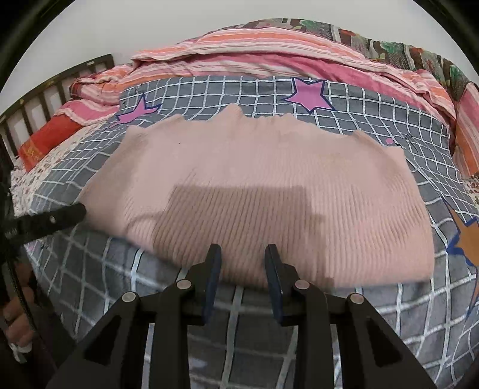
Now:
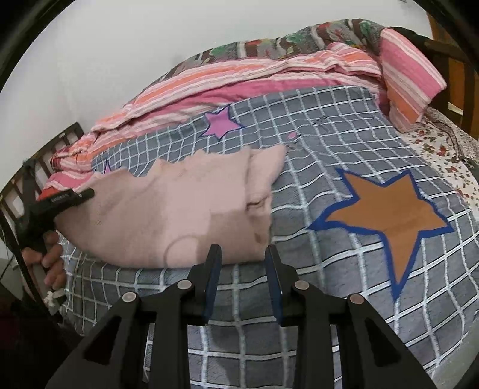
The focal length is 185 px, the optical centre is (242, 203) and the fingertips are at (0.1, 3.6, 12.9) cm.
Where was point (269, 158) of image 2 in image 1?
[398, 159]
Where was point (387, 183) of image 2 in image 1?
[468, 224]
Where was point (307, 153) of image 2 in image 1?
[412, 167]
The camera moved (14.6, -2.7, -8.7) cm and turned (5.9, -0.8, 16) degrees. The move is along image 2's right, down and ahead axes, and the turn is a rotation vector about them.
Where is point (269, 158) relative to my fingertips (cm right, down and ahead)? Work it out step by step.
In image 1: (398, 159)
Lens distortion: too large to triangulate
Depth ≈ 26.1 cm
Right of the camera ≈ 3.8 cm
Down from the camera ≈ -6.5 cm
From the fingertips = (right, down, depth) − fingertips = (3.8, -6.5, 26.1) − (0.1, 3.6, 12.9) = (3.7, -10.1, 13.2) cm
Is that point where the fingertips would close? no
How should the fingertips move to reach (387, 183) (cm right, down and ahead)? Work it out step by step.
In image 1: (468, 224)
Lens distortion: too large to triangulate
Depth ≈ 18.9 cm
Right of the camera ≈ 19.3 cm
Down from the camera ≈ -2.6 cm
From the fingertips = (right, down, depth) − fingertips = (19.3, -2.6, 18.9) − (0.1, 3.6, 12.9) = (19.2, -6.2, 6.0) cm
Is that point where the fingertips would close? no
